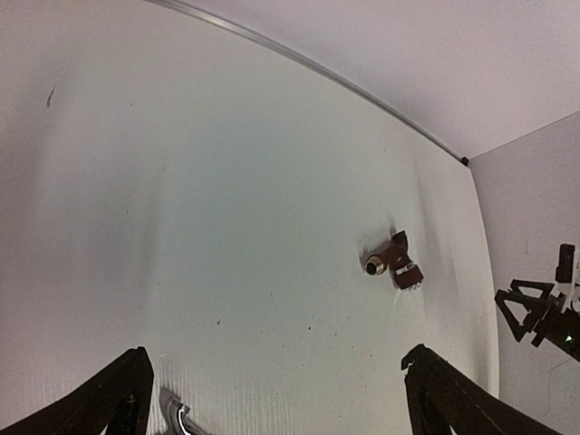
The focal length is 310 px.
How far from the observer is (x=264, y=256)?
307 millimetres

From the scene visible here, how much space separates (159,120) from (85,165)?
0.287 feet

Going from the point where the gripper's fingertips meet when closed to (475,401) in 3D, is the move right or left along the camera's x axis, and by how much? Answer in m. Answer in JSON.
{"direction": "right", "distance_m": 0.047}

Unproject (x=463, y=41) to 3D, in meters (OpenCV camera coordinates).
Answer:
(0.324, -0.305, 0.428)

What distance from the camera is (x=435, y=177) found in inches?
23.99

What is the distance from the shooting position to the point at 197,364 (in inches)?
9.24

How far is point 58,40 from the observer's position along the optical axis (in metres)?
0.232

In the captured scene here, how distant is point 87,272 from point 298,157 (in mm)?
270

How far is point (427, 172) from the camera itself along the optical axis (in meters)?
0.592

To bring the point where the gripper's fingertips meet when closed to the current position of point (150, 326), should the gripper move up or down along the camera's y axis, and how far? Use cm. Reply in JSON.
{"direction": "down", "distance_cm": 4.1}

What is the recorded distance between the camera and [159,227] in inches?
10.02

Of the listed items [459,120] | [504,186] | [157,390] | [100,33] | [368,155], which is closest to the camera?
[157,390]

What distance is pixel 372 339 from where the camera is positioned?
36.0 centimetres

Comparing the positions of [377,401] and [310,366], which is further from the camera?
[377,401]

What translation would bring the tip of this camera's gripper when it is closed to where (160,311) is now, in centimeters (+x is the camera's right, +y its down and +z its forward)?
(-10.0, 3.0, 13.9)

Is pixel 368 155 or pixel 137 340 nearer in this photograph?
pixel 137 340

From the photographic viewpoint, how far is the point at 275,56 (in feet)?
1.365

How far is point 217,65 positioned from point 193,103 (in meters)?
0.075

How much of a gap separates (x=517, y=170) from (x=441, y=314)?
0.529m

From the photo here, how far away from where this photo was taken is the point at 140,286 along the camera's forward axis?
0.753ft

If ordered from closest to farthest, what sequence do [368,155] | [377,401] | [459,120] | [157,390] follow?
[157,390] < [377,401] < [368,155] < [459,120]

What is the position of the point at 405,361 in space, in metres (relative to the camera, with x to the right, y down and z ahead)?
(0.179, 0.216, 0.388)

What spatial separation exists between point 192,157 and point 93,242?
0.127 meters

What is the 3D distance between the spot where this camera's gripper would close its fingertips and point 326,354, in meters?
0.249

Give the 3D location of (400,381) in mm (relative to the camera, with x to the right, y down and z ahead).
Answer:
(166, 239, 369)

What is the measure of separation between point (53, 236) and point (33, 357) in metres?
0.096

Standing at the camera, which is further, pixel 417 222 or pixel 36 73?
pixel 417 222
